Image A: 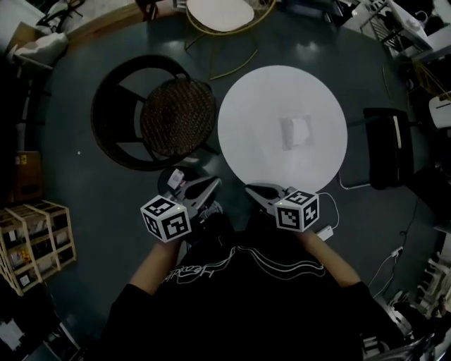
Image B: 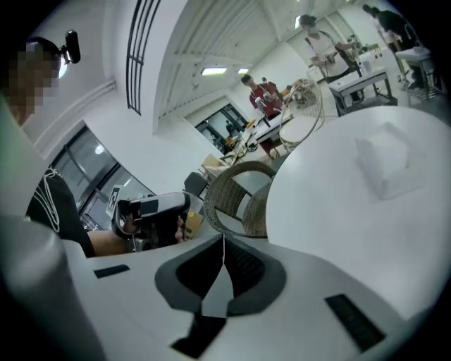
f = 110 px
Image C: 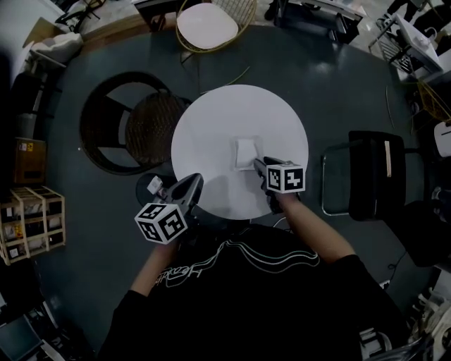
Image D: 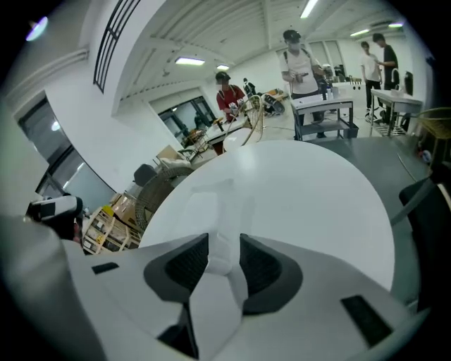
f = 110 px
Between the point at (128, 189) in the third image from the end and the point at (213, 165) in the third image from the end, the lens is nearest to the point at (128, 189) in the third image from the end.
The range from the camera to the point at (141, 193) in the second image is 2.3m.
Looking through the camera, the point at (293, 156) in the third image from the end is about 0.3m away.
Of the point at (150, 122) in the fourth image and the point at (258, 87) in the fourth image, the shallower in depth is the point at (150, 122) in the fourth image.
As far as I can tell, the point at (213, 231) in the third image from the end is 1.6m from the camera.
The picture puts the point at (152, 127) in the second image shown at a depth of 2.3m.
